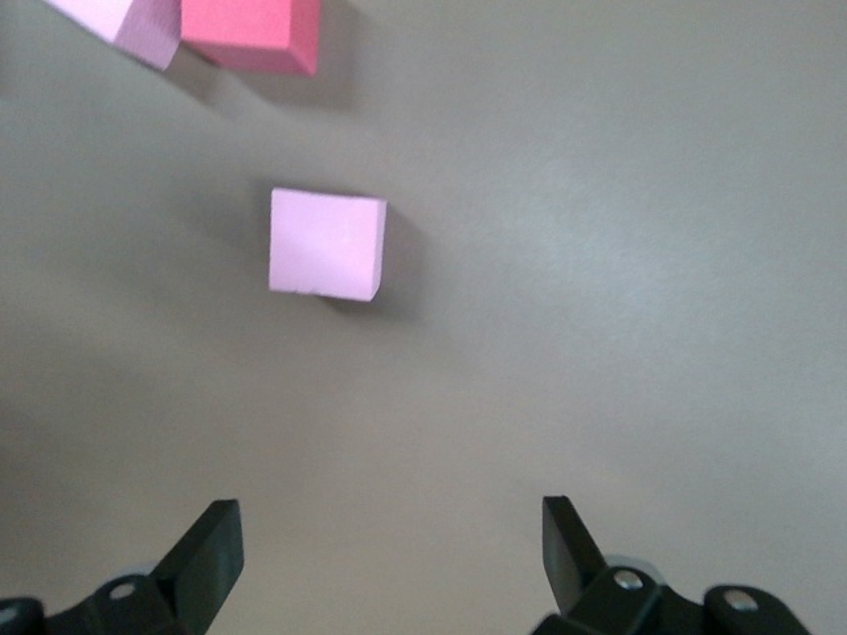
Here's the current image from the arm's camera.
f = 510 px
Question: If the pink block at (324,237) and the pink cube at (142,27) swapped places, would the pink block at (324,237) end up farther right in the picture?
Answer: no

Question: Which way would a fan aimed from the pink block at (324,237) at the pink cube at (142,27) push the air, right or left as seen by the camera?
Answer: left

